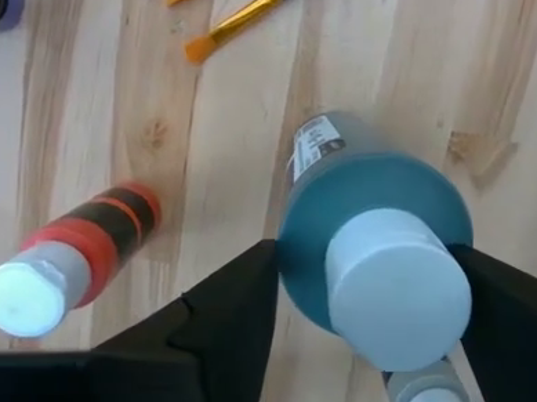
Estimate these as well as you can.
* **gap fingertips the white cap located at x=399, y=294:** 2.8cm
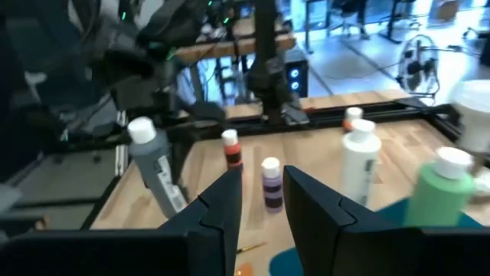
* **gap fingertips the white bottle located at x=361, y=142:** 26.8cm
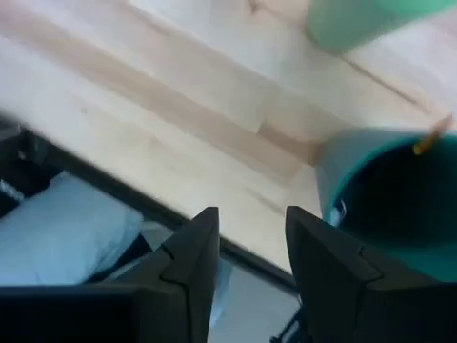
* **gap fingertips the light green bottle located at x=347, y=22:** 11.5cm
